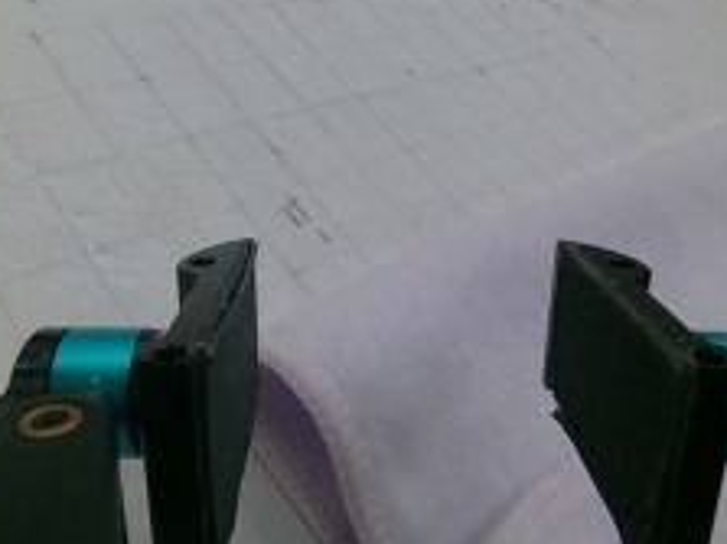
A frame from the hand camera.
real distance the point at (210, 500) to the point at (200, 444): 6 millimeters.
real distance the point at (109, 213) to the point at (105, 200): 4 millimeters.
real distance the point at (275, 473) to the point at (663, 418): 76 millimeters.
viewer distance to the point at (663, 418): 74 millimeters.
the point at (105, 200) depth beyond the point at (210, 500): 86 millimeters.
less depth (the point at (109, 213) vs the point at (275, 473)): The point at (275, 473).
